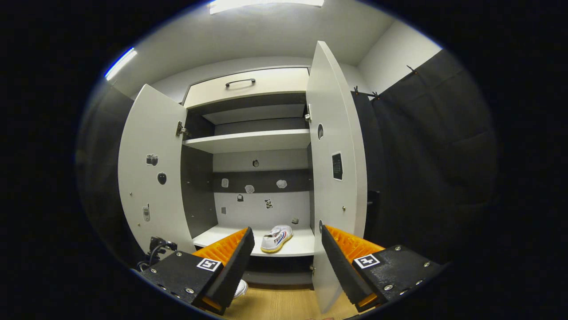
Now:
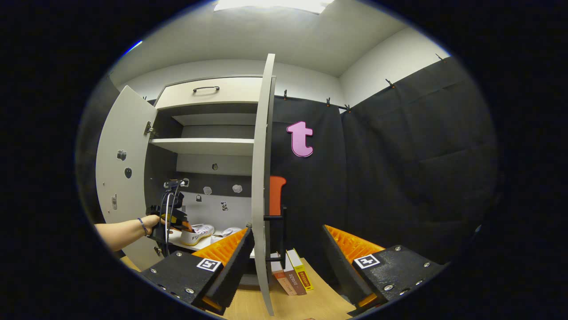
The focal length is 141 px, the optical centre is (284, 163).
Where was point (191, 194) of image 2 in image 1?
[231, 194]
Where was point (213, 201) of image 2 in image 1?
[256, 199]
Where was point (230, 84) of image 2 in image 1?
[266, 76]
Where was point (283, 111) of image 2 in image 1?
hidden
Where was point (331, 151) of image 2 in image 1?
[369, 140]
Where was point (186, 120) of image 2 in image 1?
[218, 119]
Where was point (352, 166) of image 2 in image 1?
[390, 154]
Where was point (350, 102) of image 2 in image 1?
[376, 89]
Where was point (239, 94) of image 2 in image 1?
[279, 84]
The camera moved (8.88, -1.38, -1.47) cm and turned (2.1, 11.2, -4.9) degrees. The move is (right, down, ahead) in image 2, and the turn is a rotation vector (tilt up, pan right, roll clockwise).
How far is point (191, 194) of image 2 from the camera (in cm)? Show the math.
Same point in image 1: (231, 194)
Lens distortion: too large to triangulate
Depth by eye ~ 62.7 cm
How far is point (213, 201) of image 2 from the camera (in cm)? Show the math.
Same point in image 1: (256, 199)
Lens distortion: too large to triangulate
Depth by eye ~ 65.0 cm
